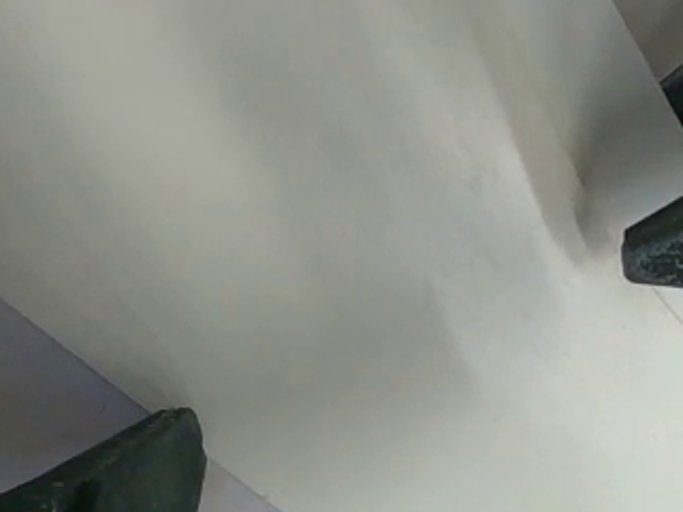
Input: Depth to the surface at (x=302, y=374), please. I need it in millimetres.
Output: 165 mm
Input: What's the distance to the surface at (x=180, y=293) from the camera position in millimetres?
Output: 151 mm
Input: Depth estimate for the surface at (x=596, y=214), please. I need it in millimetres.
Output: 189 mm
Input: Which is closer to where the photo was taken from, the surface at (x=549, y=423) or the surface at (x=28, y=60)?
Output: the surface at (x=28, y=60)
